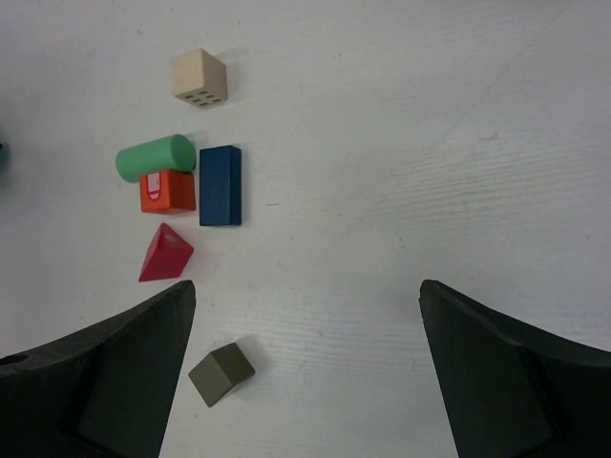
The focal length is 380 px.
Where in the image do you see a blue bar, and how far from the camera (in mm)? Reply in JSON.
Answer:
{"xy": [221, 185], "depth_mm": 275}

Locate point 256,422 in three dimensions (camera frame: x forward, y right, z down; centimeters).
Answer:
(27.6, -4.2, 13.9)

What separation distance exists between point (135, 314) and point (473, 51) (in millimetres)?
230

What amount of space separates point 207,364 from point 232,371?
0.058 feet

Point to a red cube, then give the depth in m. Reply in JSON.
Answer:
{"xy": [167, 192], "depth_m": 0.275}

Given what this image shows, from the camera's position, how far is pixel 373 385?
0.243 m

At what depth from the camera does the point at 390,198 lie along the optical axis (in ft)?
0.790

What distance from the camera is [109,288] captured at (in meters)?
0.337

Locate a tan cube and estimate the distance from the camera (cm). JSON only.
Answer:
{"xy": [200, 77], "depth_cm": 26.7}

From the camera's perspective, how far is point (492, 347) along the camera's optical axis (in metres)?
0.090

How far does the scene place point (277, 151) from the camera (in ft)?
0.897

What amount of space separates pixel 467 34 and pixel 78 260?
371 millimetres

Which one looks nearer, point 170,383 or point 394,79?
point 170,383

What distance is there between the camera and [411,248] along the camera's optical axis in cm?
23.5

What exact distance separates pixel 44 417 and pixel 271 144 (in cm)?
23.3

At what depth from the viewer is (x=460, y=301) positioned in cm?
11.3

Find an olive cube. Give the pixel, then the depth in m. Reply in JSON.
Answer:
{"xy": [222, 374], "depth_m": 0.254}

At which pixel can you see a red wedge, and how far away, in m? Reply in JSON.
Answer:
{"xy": [165, 254], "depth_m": 0.276}

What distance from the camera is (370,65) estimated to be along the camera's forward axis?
0.811 ft

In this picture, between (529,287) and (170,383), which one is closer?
(170,383)

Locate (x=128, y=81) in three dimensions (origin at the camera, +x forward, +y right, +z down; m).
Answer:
(0.333, -0.166, -0.138)

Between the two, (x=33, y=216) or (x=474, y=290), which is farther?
(x=33, y=216)

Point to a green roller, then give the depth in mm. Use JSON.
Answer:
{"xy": [157, 157], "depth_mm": 280}
